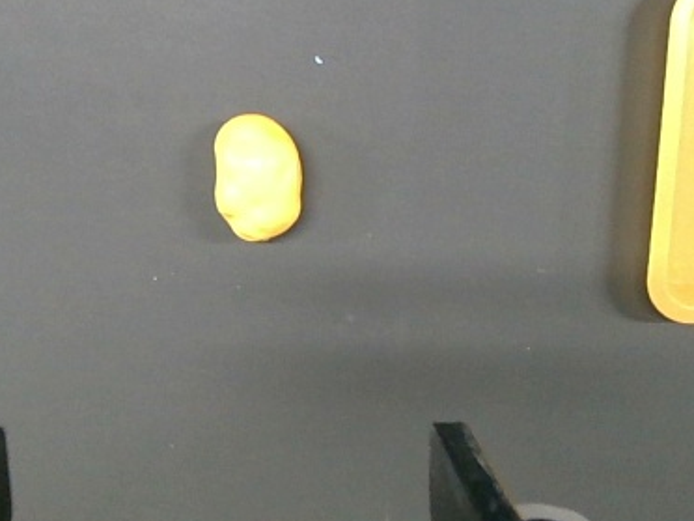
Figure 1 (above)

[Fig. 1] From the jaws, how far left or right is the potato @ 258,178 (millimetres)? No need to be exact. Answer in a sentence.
The lateral shift required before the jaws line up with the potato @ 258,178 is 3 mm right.

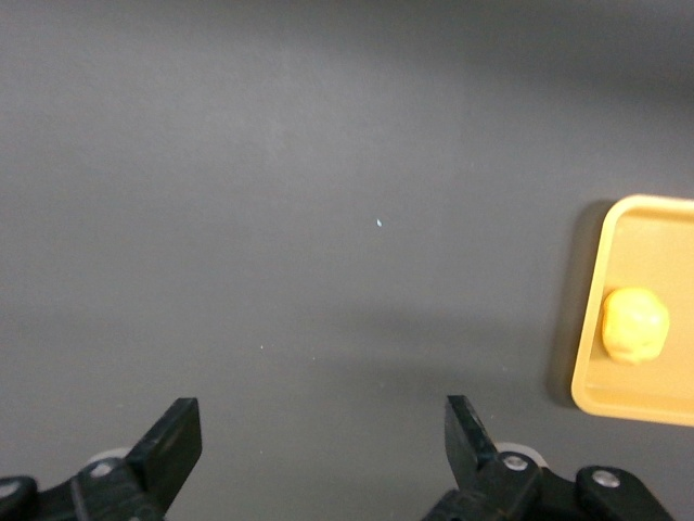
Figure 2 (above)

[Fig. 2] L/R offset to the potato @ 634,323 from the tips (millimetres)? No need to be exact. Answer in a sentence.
Lining my fingers up with the potato @ 634,323 takes a sideways move of 328 mm right.

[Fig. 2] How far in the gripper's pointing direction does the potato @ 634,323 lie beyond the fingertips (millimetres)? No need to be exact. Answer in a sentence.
The approach depth from the fingertips to the potato @ 634,323 is about 302 mm.

